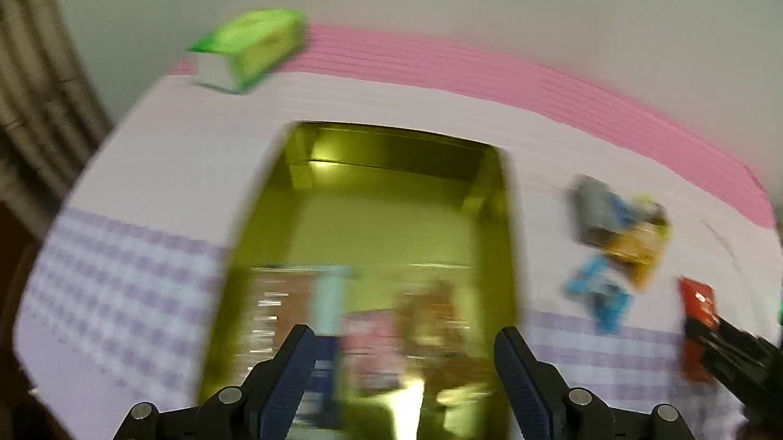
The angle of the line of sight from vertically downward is 33°.
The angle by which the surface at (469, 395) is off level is 34°.
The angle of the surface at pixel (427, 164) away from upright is 1°.
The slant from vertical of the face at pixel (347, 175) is 90°.
